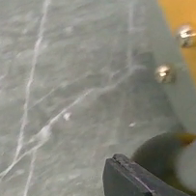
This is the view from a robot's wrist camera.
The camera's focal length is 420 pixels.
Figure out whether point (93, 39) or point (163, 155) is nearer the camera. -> point (163, 155)
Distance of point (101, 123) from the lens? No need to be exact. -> 50 centimetres
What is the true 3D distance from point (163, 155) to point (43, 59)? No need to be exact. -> 29 centimetres
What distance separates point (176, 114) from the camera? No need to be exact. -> 52 centimetres
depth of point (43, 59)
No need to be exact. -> 53 centimetres
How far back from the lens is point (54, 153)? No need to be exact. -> 48 centimetres
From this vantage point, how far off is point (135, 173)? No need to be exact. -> 12 centimetres
